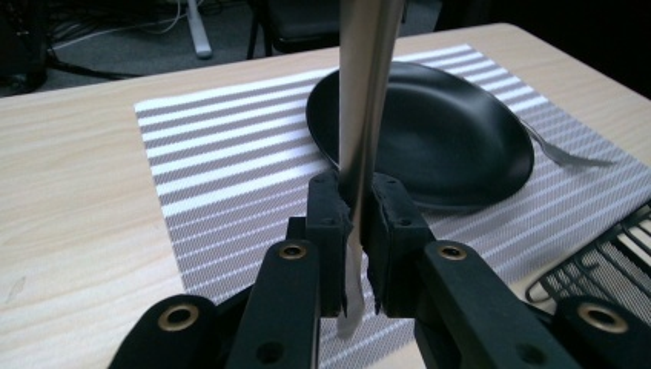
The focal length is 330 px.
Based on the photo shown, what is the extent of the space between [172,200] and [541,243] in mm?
292

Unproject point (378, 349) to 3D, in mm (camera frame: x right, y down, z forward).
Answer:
(32, 100, 201)

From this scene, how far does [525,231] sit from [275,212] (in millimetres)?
203

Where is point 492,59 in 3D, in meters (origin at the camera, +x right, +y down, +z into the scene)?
(0.234, -0.176, 0.466)

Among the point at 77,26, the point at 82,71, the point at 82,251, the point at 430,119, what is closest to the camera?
the point at 82,251

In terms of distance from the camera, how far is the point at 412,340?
206mm

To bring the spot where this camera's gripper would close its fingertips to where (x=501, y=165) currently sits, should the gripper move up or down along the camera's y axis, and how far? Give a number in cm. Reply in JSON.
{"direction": "up", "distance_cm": 2.5}

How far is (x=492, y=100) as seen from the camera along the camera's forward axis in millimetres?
345

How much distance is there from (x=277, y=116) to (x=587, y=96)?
39.7 centimetres

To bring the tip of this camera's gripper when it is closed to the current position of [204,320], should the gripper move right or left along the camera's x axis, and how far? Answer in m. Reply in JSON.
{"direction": "left", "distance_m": 0.030}

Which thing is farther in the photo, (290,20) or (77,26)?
(77,26)

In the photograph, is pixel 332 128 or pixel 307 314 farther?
pixel 332 128

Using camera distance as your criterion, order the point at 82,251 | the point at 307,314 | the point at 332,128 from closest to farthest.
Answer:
the point at 307,314 < the point at 82,251 < the point at 332,128

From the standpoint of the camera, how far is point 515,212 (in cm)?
28.2

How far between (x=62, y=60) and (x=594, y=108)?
1.89m

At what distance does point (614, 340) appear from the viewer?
0.05 meters

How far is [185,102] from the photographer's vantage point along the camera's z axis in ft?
1.10

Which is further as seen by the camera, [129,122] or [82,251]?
[129,122]

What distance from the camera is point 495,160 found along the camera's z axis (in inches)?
12.02

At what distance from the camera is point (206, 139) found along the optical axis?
0.30 metres

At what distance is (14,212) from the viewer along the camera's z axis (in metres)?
0.24

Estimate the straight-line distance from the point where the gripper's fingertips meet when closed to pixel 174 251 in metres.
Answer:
0.17

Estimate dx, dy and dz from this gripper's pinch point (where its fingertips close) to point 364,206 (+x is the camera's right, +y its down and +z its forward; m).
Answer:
(0.001, -0.001, -0.020)

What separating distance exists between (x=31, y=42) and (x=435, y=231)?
1585 mm

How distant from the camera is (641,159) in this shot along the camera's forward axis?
350 mm

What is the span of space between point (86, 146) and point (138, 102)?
0.232 feet

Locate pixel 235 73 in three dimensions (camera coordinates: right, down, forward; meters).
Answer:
(-0.103, -0.128, 0.380)
